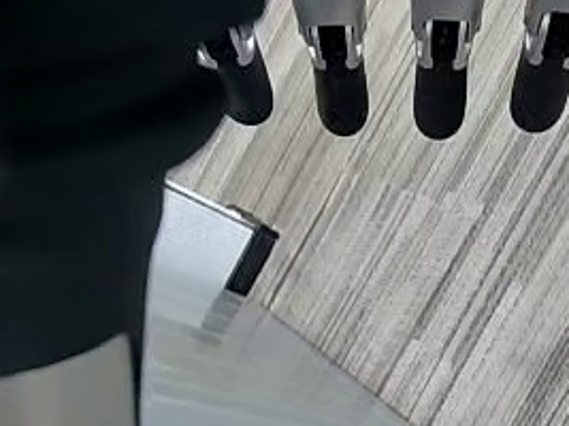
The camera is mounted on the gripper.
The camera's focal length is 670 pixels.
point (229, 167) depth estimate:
1.47 meters
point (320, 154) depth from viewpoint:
1.26 meters
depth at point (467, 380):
0.81 meters
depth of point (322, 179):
1.22 meters
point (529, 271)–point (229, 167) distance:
0.80 meters
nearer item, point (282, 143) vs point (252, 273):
point (252, 273)
